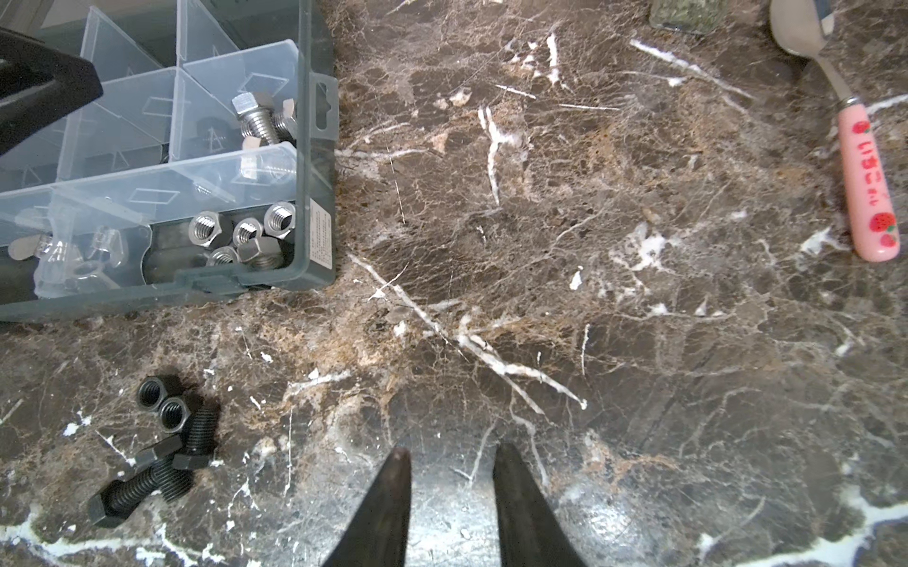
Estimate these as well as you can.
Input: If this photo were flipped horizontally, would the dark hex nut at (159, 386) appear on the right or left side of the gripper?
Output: Right
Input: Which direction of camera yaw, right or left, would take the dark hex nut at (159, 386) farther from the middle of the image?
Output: Right
